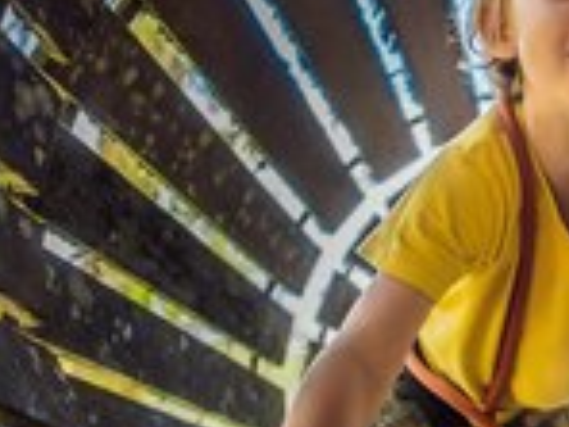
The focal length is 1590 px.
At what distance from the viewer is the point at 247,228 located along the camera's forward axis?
256 cm

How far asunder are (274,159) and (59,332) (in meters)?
0.79

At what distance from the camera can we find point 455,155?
168cm

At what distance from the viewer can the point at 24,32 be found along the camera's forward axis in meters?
1.78

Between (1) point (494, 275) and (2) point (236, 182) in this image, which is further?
(2) point (236, 182)

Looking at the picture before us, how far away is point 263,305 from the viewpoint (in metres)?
2.73

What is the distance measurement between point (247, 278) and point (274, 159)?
20 centimetres

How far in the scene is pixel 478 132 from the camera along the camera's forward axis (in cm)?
171

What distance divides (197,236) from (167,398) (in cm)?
25

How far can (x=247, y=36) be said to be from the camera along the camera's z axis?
92.9 inches

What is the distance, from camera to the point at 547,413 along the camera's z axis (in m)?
1.85

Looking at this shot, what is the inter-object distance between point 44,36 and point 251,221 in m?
0.82

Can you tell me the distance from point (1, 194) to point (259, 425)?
3.62 feet

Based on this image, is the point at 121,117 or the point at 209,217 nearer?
the point at 121,117

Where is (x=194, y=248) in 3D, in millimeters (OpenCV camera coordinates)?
(-124, 50, 2368)

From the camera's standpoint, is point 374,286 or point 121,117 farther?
point 121,117

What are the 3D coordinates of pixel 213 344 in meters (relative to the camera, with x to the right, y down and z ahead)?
(-0.11, 0.20, 2.57)

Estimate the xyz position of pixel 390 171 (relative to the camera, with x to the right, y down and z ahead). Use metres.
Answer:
(0.19, -0.08, 2.93)

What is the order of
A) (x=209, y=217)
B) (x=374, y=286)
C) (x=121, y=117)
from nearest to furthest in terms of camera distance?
(x=374, y=286)
(x=121, y=117)
(x=209, y=217)

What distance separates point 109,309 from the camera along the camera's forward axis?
80.7 inches

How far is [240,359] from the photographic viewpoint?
8.70ft

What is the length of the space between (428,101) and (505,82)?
104 centimetres

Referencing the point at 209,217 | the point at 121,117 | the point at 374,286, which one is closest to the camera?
the point at 374,286
